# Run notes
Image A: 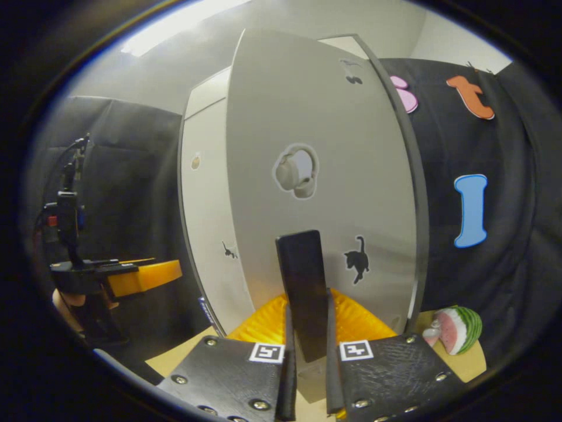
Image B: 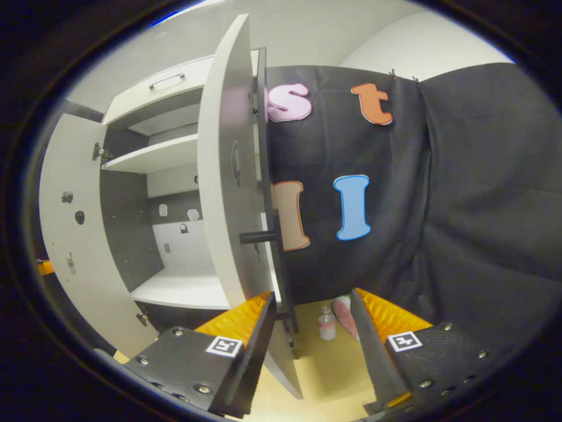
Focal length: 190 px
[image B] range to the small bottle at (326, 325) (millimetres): 549
